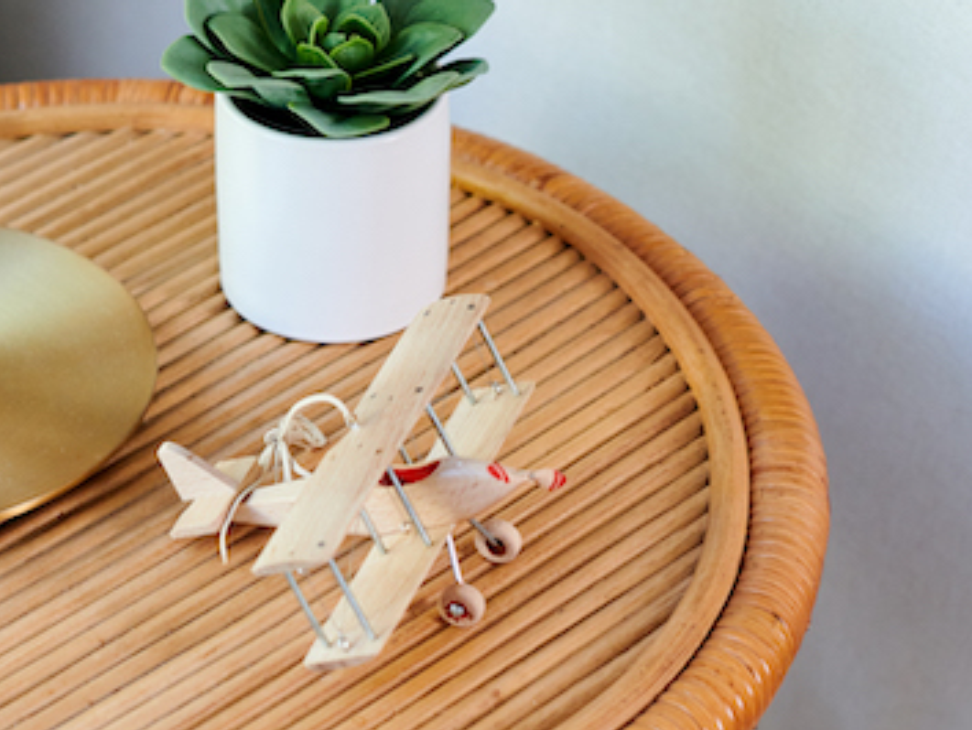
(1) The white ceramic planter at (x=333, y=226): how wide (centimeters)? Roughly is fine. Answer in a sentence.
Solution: A gripper closing on the white ceramic planter at (x=333, y=226) needs an opening of about 10 cm.
